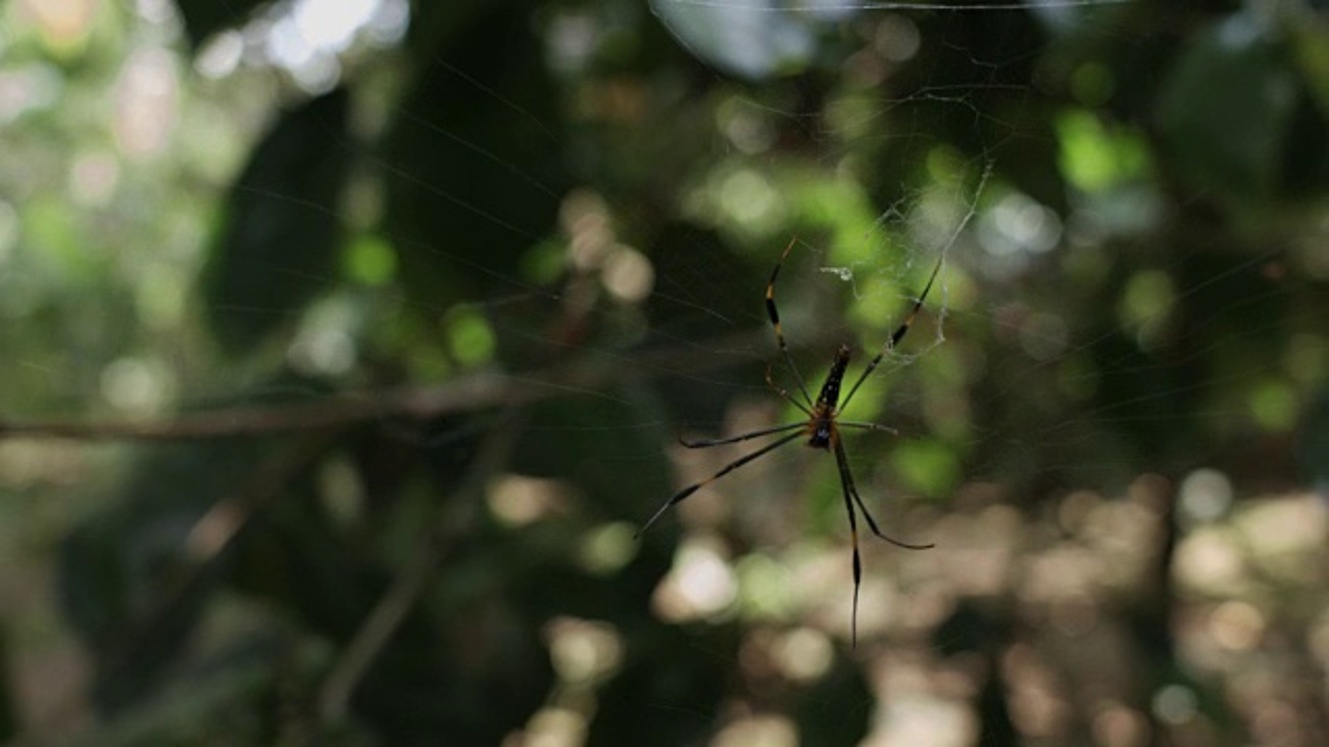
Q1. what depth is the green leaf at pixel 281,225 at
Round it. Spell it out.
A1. Thirty-four inches.

